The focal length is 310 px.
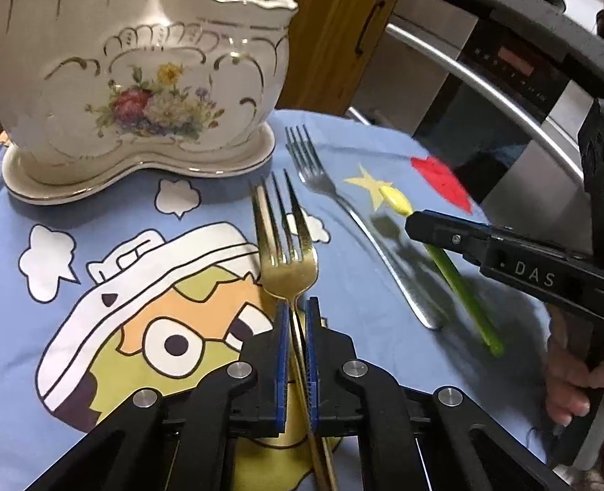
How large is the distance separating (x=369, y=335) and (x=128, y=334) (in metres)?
0.122

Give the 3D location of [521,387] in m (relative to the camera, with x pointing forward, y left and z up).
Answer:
(0.164, -0.160, -0.105)

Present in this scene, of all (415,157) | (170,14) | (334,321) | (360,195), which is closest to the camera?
(170,14)

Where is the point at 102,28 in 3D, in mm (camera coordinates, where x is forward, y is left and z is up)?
(79, 79, 85)

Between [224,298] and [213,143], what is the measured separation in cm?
8.3

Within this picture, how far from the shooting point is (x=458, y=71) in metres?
0.389

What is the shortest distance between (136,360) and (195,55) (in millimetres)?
137

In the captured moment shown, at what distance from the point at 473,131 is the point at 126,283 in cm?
53.7

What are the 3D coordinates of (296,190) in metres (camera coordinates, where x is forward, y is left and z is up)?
(0.216, 0.004, 0.039)

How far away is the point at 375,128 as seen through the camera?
0.324m

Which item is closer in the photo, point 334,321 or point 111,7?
point 111,7

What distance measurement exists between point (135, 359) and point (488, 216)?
1.742 feet

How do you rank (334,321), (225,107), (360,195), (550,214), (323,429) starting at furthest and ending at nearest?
(550,214) → (360,195) → (334,321) → (225,107) → (323,429)

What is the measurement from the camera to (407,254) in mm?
212

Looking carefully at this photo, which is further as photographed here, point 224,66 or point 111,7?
point 224,66

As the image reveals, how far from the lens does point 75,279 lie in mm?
120

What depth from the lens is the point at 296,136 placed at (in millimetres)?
252

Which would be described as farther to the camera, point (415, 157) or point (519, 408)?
point (415, 157)

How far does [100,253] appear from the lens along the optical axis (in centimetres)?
13.4

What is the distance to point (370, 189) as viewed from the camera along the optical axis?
24.5cm

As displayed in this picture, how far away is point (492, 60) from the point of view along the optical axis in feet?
1.209

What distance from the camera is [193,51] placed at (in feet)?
0.368

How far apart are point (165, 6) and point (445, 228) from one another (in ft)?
0.623
